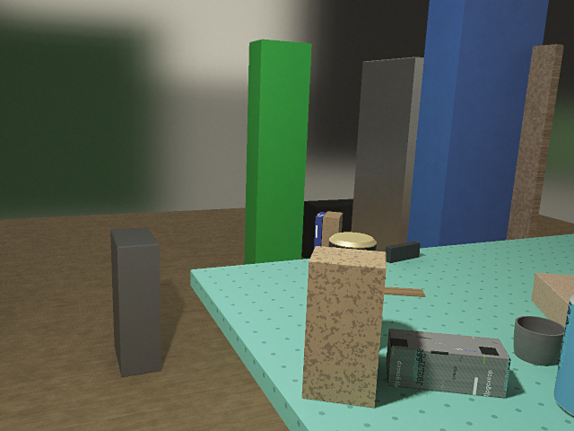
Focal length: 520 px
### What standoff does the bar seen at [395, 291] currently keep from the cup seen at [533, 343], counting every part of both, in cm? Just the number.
17

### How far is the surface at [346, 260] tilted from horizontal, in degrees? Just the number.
2

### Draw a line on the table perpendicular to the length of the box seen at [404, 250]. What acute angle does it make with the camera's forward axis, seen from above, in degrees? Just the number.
35

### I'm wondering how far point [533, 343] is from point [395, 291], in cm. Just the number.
24

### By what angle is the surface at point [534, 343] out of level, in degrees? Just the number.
87

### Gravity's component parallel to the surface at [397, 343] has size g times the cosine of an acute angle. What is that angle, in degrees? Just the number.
88

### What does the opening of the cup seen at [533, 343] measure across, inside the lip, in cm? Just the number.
5

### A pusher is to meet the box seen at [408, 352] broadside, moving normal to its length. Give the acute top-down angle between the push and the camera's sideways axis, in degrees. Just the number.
83

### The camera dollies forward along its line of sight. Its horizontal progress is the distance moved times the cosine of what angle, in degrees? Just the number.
13

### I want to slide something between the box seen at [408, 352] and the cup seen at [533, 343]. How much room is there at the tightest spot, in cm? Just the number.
6

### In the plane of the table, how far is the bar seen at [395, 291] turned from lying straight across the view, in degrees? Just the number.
5

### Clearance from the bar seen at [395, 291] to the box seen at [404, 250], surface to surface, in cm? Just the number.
13

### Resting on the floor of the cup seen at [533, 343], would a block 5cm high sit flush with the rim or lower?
nope

